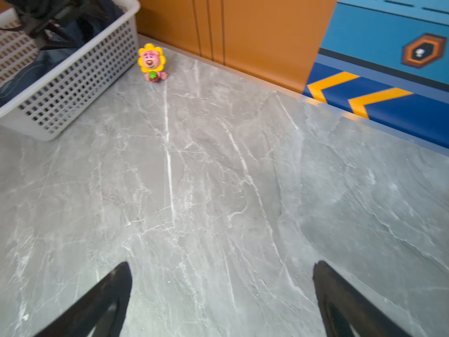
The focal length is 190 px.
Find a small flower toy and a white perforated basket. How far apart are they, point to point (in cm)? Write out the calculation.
Small flower toy: pixel (152, 60), depth: about 39.6 cm
White perforated basket: pixel (40, 114), depth: about 32.2 cm
Difference in the image plane: about 20.6 cm
Depth difference = 39.6 - 32.2 = 7.4 cm
Distance = sqrt(difference in the image plane^2 + depth difference^2) = sqrt(20.6^2 + 7.4^2) = 21.9 cm
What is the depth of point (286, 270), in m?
0.25
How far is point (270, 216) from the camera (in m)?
0.28
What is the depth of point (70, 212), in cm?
30.0
